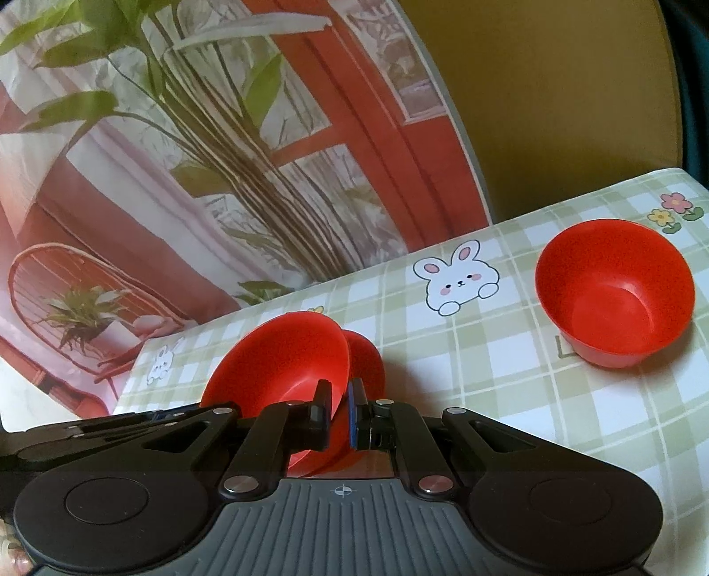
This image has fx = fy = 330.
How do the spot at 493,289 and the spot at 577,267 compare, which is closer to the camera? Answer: spot at 577,267
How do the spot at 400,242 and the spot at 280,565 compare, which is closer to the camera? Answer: spot at 280,565
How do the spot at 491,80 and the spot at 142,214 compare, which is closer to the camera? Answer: spot at 491,80
